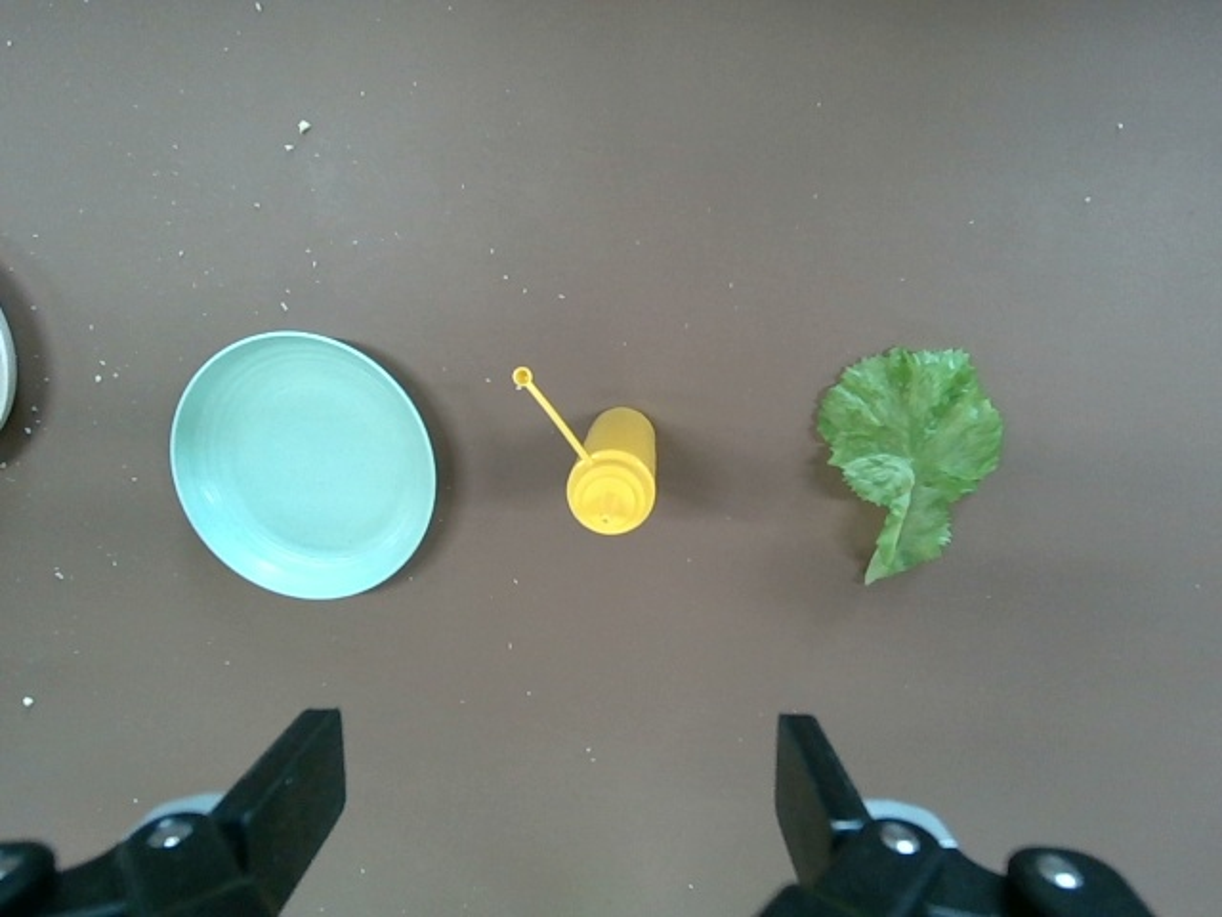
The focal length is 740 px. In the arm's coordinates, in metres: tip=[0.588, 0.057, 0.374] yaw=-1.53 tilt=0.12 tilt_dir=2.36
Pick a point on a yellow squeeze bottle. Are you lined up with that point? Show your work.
Yellow squeeze bottle: pixel (613, 491)
Going straight down, the gripper lands at: (629, 489)
Gap right in the picture: about -0.008 m
Gap up in the picture: about -0.002 m
Picture right, in the arm's axes = (cos(yaw), sin(yaw)) = (cos(-1.53), sin(-1.53)) = (0.041, -0.999)
Picture up, in the arm's axes = (-sin(yaw), cos(yaw)) = (0.999, 0.041)
Move = gap right * picture right + gap up * picture up = -0.008 * (0.041, -0.999) + (-0.002) * (0.999, 0.041) = (-0.002, 0.008) m
Target = tip + move = (0.588, 0.057) + (-0.002, 0.008) = (0.586, 0.065) m
Distance to move = sqrt((-0.002)^2 + 0.008^2) = 0.008 m
Lined up (within 0.02 m)? 0.008 < 0.02, so yes
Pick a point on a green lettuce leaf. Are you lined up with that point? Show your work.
Green lettuce leaf: pixel (909, 425)
Going straight down, the gripper lands at: (629, 489)
Gap right in the picture: about 0.186 m
Gap up in the picture: about 0.012 m
Picture right, in the arm's axes = (cos(yaw), sin(yaw)) = (cos(-1.53), sin(-1.53)) = (0.041, -0.999)
Picture up, in the arm's axes = (-sin(yaw), cos(yaw)) = (0.999, 0.041)
Move = gap right * picture right + gap up * picture up = 0.186 * (0.041, -0.999) + 0.012 * (0.999, 0.041) = (0.020, -0.185) m
Target = tip + move = (0.588, 0.057) + (0.020, -0.185) = (0.608, -0.128) m
Distance to move = sqrt(0.020^2 + (-0.185)^2) = 0.186 m
Lined up (within 0.02 m)? 0.186 >= 0.02, so no
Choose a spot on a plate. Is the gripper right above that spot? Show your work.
Plate: pixel (302, 467)
Going straight down, the gripper lands at: (629, 489)
Gap right in the picture: about -0.253 m
Gap up in the picture: about -0.019 m, after correcting for the viewing angle (in raw pixels, the point is above the landing spot)
Picture right, in the arm's axes = (cos(yaw), sin(yaw)) = (cos(-1.53), sin(-1.53)) = (0.041, -0.999)
Picture up, in the arm's axes = (-sin(yaw), cos(yaw)) = (0.999, 0.041)
Move = gap right * picture right + gap up * picture up = -0.253 * (0.041, -0.999) + (-0.019) * (0.999, 0.041) = (-0.029, 0.252) m
Target = tip + move = (0.588, 0.057) + (-0.029, 0.252) = (0.559, 0.309) m
Distance to move = sqrt((-0.029)^2 + 0.252^2) = 0.254 m
Lined up (within 0.02 m)? 0.254 >= 0.02, so no
